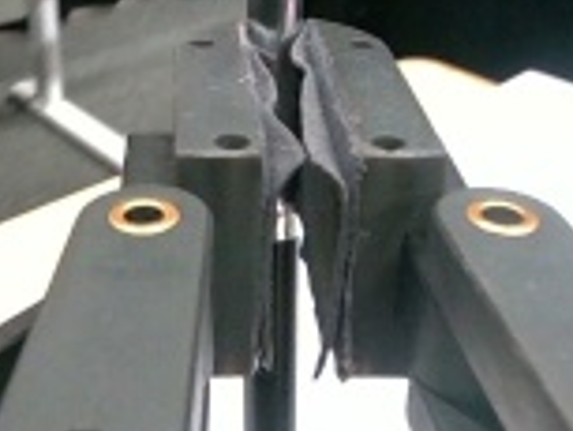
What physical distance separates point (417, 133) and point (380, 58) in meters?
0.021

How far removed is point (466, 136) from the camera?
514 mm

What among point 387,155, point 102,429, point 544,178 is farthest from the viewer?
point 544,178

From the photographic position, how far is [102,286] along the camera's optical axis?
6.7 cm

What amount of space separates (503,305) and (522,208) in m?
0.016

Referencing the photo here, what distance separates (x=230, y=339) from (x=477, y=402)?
0.027 meters

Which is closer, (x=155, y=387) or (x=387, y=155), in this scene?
(x=155, y=387)

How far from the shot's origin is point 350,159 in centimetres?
8.6

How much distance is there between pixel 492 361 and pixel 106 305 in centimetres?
3.1

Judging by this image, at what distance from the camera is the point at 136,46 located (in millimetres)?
2256

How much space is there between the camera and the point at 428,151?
8.4 cm

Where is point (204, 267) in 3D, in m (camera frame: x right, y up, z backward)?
(-0.007, -0.004, -0.071)

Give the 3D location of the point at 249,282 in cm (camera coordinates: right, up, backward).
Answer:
(-0.4, -0.7, -8.9)

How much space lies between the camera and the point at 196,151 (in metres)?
0.084

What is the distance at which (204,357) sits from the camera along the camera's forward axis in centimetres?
6.6

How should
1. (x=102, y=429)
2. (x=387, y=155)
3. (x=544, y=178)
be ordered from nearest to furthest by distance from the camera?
(x=102, y=429) < (x=387, y=155) < (x=544, y=178)

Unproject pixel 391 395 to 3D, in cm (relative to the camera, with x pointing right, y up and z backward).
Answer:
(4.0, -6.9, -33.1)

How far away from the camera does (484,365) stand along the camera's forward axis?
70mm

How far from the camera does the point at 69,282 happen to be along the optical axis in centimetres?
6.7

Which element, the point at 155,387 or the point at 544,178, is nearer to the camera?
the point at 155,387

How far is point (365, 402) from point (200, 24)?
87.95 inches

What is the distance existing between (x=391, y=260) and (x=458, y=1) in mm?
1438
